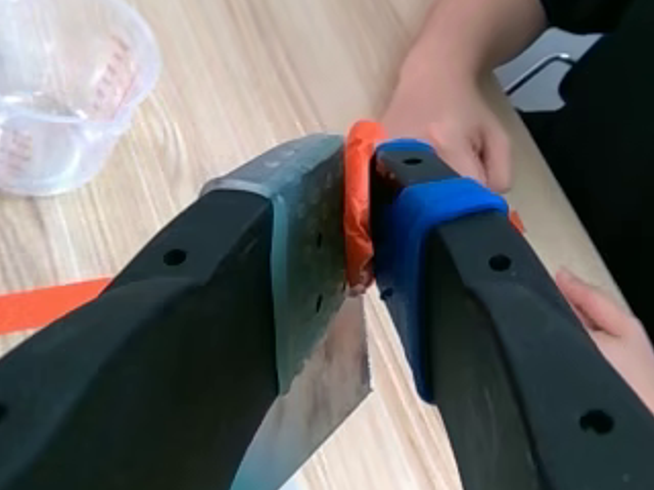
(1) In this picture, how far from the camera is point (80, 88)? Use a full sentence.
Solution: The distance from the camera to point (80, 88) is 46.6 centimeters.
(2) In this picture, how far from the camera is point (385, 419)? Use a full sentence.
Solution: The distance from the camera to point (385, 419) is 47.1 centimeters.
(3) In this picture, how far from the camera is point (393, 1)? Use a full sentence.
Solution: The distance from the camera to point (393, 1) is 67.1 centimeters.
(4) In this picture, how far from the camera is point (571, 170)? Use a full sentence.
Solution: The distance from the camera to point (571, 170) is 68.0 centimeters.
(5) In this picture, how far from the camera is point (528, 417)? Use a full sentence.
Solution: The distance from the camera to point (528, 417) is 6.8 centimeters.
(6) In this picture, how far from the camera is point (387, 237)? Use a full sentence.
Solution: The distance from the camera to point (387, 237) is 11.9 centimeters.
